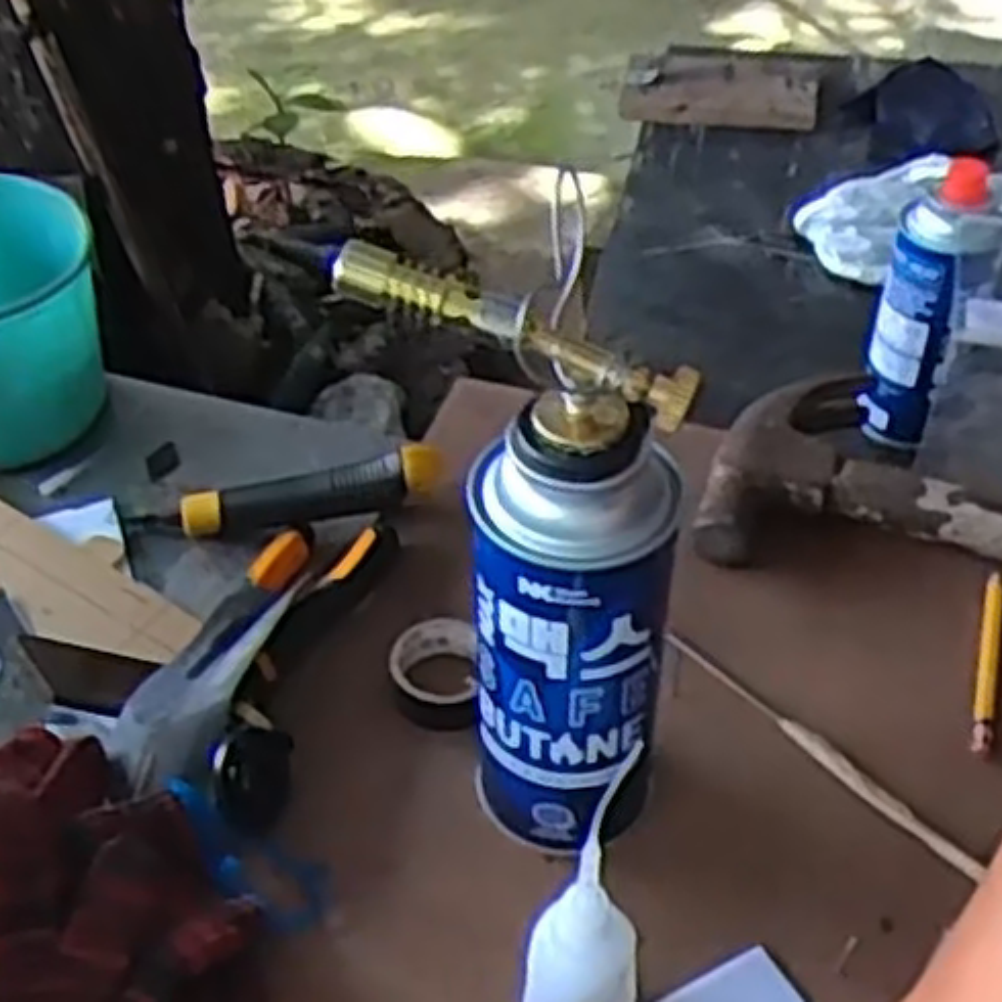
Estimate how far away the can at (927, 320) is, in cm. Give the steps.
Opposite edges: (971, 155), (893, 447)
Actual span: about 19.4 cm
Span in pixels = sqrt((971 - 893)^2 + (447 - 155)^2) = 302 px
Focal length: about 1400 px
Distance = focal length * actual span / span in pixels = 1400 * 19.4 / 302 = 89.9 cm
